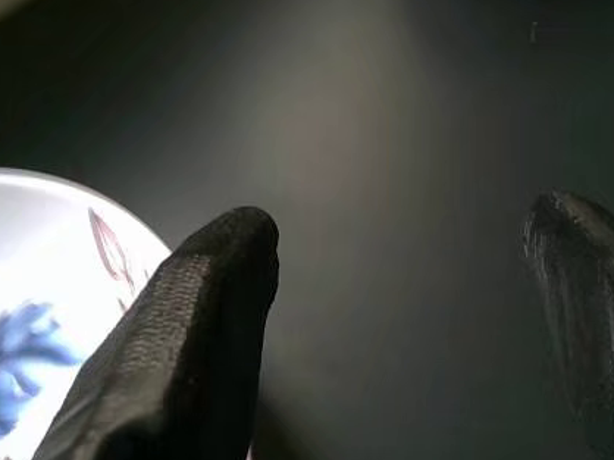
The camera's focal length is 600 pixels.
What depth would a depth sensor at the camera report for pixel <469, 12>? 0.265 metres
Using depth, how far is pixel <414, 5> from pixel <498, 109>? 0.083 metres
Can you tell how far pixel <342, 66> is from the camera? 0.261 metres
